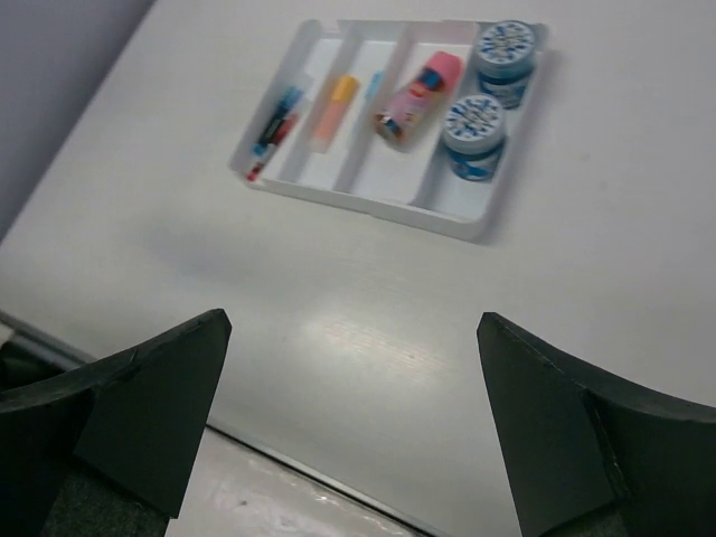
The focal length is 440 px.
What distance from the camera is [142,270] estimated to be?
23.28 inches

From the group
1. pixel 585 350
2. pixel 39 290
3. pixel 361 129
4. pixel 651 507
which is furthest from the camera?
pixel 39 290

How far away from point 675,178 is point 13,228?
92.0 cm

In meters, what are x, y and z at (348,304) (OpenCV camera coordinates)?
(-0.021, 0.044, 0.487)

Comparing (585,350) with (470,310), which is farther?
(470,310)

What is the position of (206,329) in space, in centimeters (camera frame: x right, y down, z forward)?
(-4.9, 1.9, 13.3)

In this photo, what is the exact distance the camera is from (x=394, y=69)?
573 millimetres

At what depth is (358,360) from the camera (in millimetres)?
460

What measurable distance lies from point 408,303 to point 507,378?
34.9 centimetres

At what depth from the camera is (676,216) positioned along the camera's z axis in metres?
0.421

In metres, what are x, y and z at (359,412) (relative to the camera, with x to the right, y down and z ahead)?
(-0.008, 0.148, 0.441)

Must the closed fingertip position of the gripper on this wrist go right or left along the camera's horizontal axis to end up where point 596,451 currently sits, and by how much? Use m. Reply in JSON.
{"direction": "right", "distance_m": 0.044}

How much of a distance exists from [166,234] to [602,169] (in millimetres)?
548

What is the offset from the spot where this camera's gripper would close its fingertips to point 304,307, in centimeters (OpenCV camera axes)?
(-6.6, 2.9, 35.2)

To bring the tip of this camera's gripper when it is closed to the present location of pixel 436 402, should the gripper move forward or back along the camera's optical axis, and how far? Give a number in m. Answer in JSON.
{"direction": "forward", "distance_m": 0.274}

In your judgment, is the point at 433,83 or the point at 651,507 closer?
the point at 651,507

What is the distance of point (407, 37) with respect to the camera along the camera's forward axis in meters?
0.585

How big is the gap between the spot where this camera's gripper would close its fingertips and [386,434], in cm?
31.4

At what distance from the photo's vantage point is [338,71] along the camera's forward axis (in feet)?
1.967

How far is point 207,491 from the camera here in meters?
0.451

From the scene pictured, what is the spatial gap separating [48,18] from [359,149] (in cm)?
61.5

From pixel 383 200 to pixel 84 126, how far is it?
595 mm

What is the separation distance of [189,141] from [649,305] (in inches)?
24.67

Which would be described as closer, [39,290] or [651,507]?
[651,507]

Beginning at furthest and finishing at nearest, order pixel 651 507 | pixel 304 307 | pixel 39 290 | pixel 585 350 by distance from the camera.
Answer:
pixel 39 290 → pixel 304 307 → pixel 585 350 → pixel 651 507

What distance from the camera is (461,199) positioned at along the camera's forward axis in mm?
489

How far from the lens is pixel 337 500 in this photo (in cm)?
41.3
